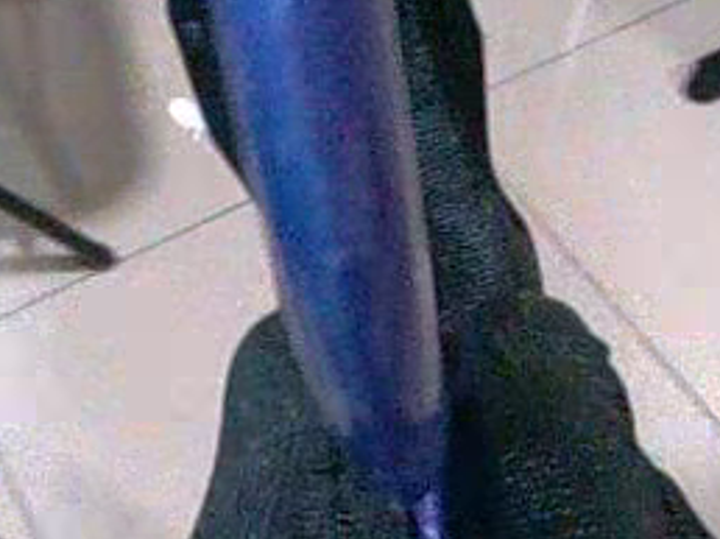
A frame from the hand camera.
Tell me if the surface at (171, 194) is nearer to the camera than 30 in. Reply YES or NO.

NO

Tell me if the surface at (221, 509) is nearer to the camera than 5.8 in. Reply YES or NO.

YES

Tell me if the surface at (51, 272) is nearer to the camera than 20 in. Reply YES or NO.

NO

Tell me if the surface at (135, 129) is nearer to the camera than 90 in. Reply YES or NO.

YES

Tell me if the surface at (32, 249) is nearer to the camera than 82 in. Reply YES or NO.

YES

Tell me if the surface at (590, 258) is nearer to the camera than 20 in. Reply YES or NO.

NO

